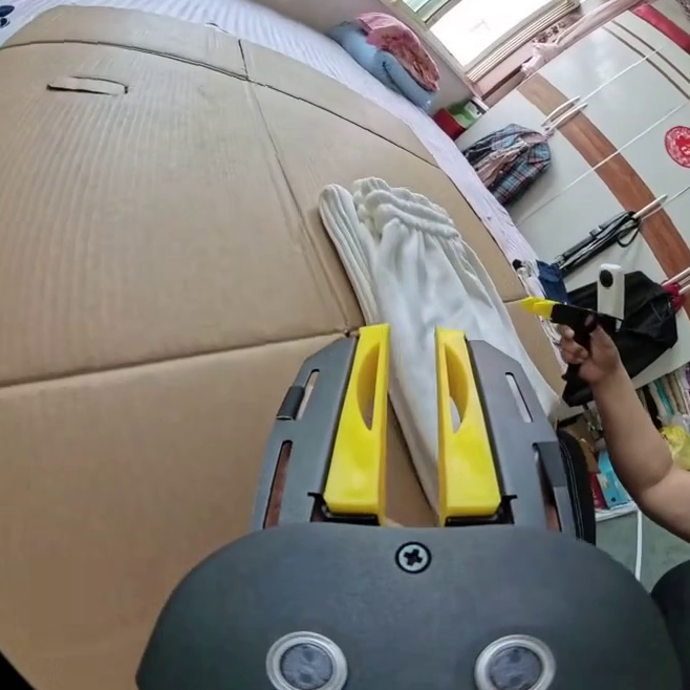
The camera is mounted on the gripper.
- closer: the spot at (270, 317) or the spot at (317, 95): the spot at (270, 317)
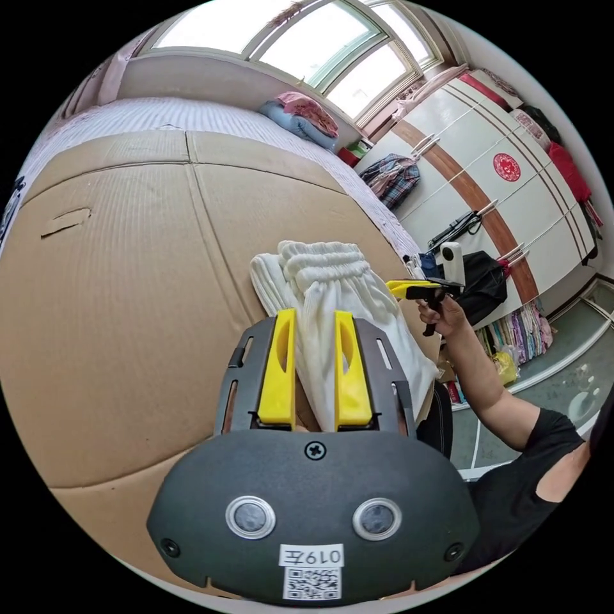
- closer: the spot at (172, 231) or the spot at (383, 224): the spot at (172, 231)
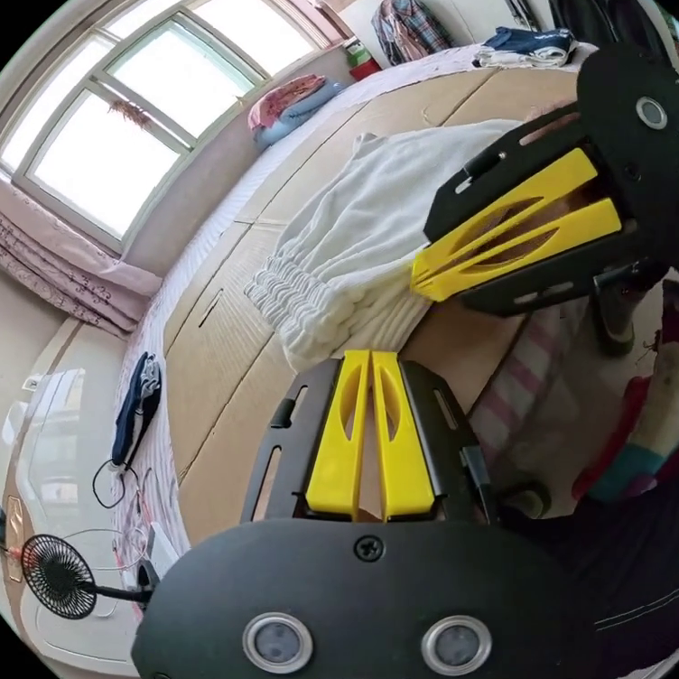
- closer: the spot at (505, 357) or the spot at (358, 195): the spot at (505, 357)
